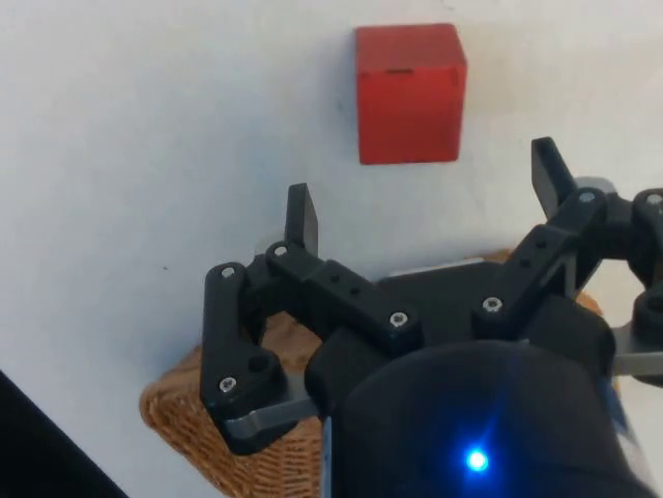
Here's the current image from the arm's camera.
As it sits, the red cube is 54 mm tall.
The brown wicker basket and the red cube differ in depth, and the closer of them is the red cube.
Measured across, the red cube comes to 47 mm.
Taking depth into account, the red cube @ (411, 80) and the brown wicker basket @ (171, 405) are 278 mm apart.
